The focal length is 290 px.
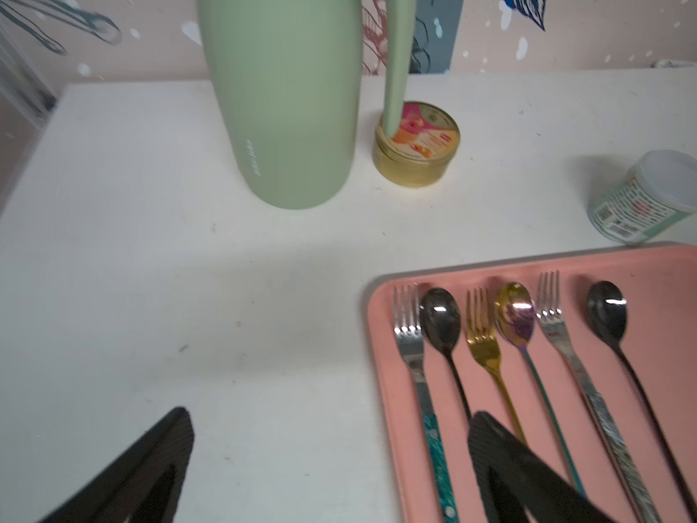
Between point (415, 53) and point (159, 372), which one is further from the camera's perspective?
point (415, 53)

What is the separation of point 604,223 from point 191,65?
56.8 centimetres

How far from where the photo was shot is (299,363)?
261mm

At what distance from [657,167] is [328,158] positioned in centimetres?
31.7

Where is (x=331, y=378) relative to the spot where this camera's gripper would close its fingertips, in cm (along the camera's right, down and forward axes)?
(-1.0, 4.7, 16.1)

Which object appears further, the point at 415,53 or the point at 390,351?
the point at 415,53

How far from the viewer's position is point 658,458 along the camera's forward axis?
9.88 inches

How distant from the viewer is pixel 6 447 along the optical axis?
0.22m

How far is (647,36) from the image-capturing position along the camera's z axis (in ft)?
1.61

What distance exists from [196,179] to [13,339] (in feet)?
0.72

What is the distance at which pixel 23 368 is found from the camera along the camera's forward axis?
0.793ft

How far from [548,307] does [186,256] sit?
36.8 centimetres

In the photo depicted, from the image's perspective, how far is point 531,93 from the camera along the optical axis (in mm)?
456

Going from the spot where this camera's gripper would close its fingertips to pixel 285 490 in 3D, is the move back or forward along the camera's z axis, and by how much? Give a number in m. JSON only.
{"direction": "forward", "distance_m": 0.125}

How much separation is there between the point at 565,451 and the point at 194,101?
1.816 feet

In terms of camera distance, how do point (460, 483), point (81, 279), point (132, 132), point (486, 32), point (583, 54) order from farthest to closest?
point (583, 54)
point (486, 32)
point (132, 132)
point (81, 279)
point (460, 483)

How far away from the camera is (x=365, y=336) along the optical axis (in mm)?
276

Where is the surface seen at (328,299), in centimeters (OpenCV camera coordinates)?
(-2.1, 3.5, 28.9)

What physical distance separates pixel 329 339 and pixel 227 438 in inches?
4.35

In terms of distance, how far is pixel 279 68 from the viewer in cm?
19.2

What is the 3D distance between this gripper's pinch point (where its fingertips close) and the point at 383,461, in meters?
0.17

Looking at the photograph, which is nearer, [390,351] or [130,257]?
[390,351]

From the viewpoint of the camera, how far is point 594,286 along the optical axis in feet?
0.98

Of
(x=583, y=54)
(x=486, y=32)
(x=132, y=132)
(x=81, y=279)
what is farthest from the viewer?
(x=583, y=54)

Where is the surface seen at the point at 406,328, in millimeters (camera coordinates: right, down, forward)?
(52, 58, 274)

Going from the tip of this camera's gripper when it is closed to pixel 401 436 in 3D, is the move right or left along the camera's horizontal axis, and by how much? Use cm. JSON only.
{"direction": "right", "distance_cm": 4.7}

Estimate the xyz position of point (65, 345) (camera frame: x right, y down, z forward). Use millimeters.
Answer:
(-256, 71, 252)
